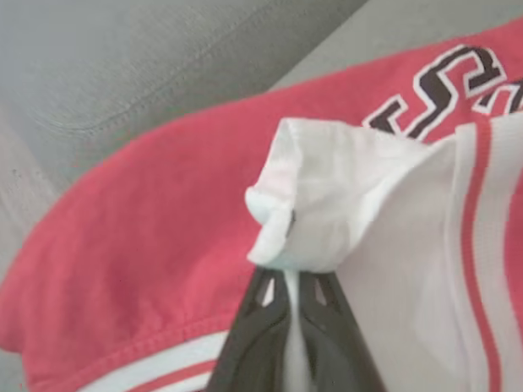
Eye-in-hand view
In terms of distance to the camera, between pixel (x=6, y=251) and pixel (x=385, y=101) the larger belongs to pixel (x=6, y=251).
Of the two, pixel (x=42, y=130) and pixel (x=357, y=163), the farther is pixel (x=42, y=130).
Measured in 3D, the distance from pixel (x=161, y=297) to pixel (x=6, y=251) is 31.2 inches.
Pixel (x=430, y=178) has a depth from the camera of 3.8 inches.
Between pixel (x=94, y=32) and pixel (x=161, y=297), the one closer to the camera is pixel (x=161, y=297).
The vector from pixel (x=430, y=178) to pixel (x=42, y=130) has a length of 13.9 inches.
